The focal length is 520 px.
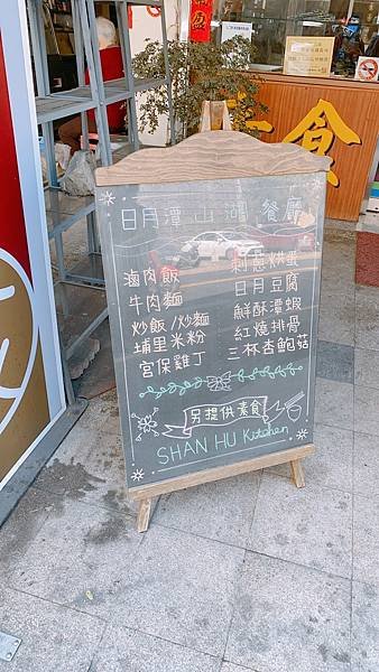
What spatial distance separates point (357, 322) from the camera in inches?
139

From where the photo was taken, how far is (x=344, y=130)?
4.76 m

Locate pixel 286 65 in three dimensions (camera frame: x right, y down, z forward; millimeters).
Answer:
(911, -2543, 4879)

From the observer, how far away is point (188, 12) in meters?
5.58

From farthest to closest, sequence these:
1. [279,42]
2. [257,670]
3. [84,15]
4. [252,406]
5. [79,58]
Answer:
[279,42], [79,58], [84,15], [252,406], [257,670]

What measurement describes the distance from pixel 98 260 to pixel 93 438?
1712 mm

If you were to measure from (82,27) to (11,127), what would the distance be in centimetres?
94

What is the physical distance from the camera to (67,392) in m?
2.59

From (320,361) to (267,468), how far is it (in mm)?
978

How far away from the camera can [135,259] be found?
164 cm

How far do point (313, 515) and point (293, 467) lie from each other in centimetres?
21

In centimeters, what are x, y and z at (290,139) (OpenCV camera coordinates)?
(98, -189, 500)

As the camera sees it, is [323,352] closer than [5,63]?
No

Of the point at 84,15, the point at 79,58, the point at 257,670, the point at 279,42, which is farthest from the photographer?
the point at 279,42

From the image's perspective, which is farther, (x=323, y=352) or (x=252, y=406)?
(x=323, y=352)

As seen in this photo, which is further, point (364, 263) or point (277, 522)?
point (364, 263)

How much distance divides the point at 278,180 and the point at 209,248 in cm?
33

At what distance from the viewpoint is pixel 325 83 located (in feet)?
15.5

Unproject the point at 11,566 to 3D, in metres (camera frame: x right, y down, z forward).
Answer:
(-0.64, 0.83, 1.87)

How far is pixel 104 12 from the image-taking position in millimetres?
6457

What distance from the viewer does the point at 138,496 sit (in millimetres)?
1921

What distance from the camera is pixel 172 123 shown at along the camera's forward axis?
3746 millimetres

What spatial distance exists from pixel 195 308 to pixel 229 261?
20cm
